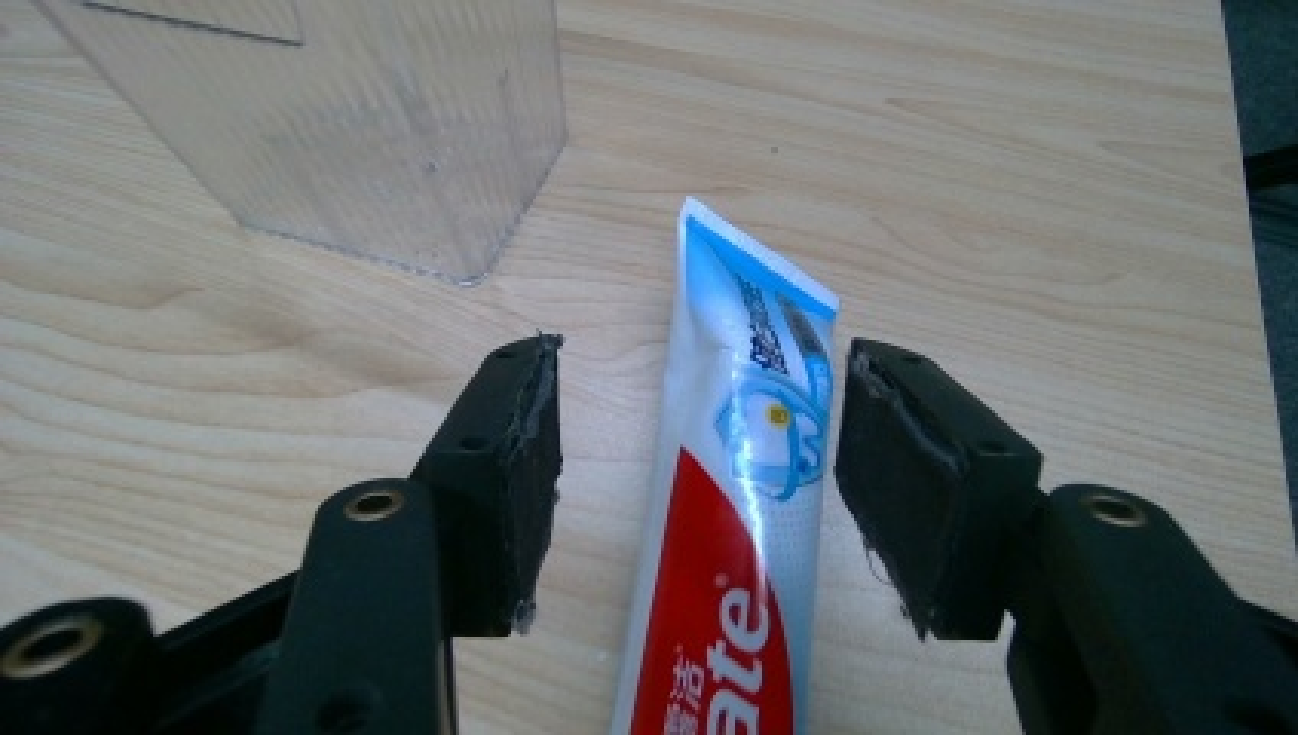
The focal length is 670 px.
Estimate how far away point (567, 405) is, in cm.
19.1
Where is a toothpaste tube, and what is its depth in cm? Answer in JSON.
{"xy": [717, 635], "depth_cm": 12.3}
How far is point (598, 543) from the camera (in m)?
0.171
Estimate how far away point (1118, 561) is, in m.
0.061
